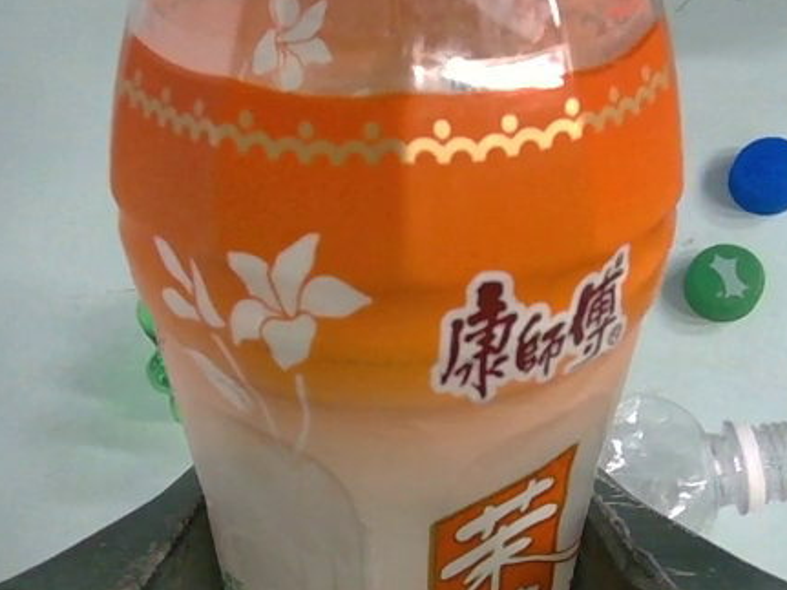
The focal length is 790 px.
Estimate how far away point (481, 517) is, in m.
0.09
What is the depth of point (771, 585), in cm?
8.1
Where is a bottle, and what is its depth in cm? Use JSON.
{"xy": [398, 79], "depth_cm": 6.1}
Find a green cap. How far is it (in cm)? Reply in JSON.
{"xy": [722, 284], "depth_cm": 30.8}
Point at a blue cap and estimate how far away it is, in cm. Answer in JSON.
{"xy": [769, 170], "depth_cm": 31.8}
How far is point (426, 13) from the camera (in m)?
0.06
